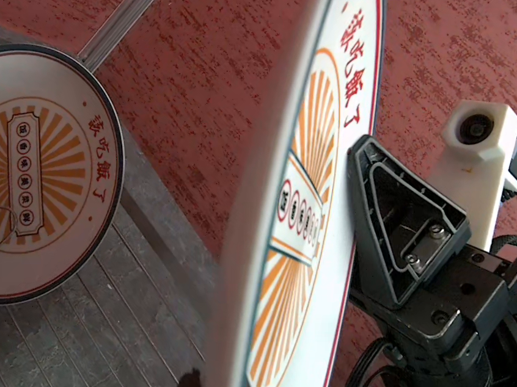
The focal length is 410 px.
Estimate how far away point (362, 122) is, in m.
0.191
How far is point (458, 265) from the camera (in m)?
0.215
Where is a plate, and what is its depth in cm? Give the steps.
Pixel: (11, 163)
Endpoints: (8, 45), (8, 303)
Span in the image = 303 - 45 = 258 px
Actual span: about 17.9 cm
Distance from the camera = focal length * actual span / span in the image = 410 * 17.9 / 258 = 28.4 cm
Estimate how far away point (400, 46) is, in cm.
67.3
